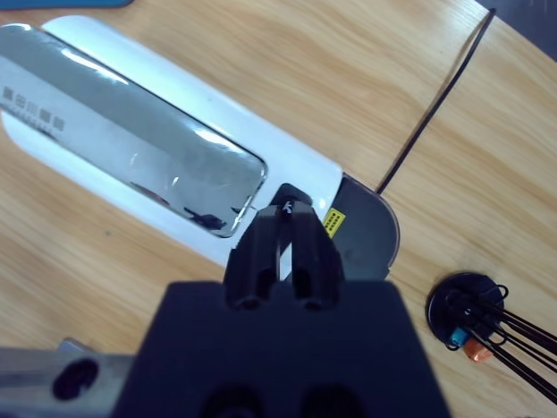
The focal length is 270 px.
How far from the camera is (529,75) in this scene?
1.136 ft

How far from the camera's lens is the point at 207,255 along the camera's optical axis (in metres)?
0.161

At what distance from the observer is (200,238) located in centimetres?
15.3

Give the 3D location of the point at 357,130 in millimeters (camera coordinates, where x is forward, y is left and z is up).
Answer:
(356, -105, 105)

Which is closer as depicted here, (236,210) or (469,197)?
(236,210)

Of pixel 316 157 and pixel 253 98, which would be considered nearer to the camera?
pixel 316 157

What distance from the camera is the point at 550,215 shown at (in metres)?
0.359

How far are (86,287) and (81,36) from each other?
13.61 inches

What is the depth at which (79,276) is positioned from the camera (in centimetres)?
37.5

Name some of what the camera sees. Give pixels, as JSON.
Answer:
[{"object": "mirror-like metal lid", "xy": [125, 145]}]

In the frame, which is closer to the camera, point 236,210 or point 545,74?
point 236,210

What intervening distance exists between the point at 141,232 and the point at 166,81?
27.1 centimetres

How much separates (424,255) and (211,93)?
345mm

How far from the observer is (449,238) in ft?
1.192

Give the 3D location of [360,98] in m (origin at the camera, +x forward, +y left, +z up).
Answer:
(0.354, -0.108, 0.145)

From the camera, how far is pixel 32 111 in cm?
14.6

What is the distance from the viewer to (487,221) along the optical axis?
36.1 cm

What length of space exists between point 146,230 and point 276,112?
239 mm
